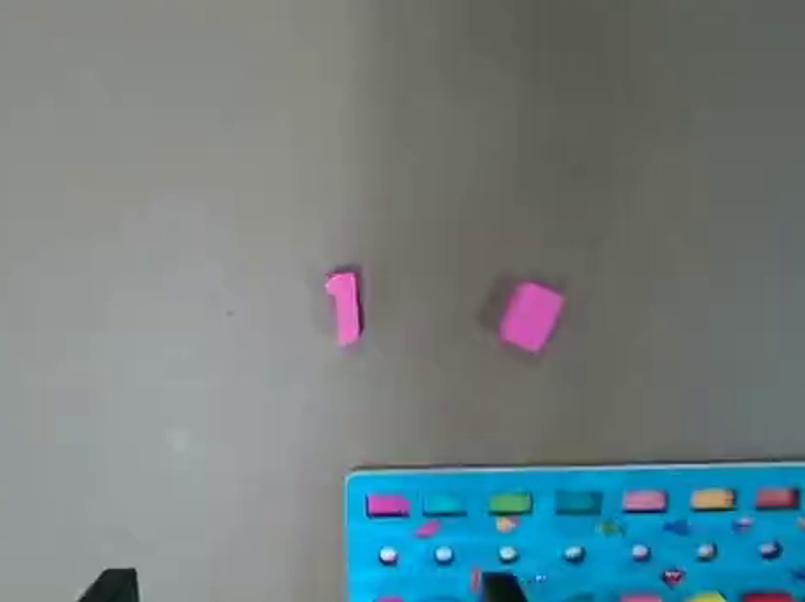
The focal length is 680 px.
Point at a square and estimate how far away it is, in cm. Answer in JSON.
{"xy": [529, 314], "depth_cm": 35.7}
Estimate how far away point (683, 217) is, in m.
0.355
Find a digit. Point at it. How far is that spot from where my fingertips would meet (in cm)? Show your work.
Where the fingertips would meet: pixel (313, 588), depth ≈ 15.6 cm
Digit: pixel (346, 307), depth ≈ 36.0 cm
Forward = object depth - fingertip depth = 36.0 - 15.6 = 20.4 cm
Right of the fingertips ≈ 0.7 cm
Down from the fingertips ≈ -8.3 cm
Distance = √(forward² + right² + down²) = √(20.4² + 0.7² + (-8.3)²) = 22.0 cm
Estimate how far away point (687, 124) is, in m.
0.345
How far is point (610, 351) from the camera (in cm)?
37.3
